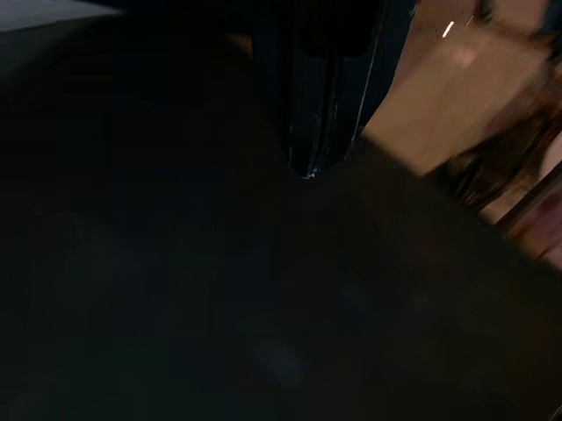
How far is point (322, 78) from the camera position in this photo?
2.84 inches

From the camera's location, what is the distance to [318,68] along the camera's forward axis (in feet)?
0.233

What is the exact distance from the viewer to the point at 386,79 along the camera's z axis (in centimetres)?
7.2

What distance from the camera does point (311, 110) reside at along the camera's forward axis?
0.078 metres

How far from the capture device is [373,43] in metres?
0.067

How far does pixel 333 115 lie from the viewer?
7.8 centimetres

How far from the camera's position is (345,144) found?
8.3 centimetres

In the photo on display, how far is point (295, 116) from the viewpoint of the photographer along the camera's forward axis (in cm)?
7.9

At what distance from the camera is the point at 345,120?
0.258ft
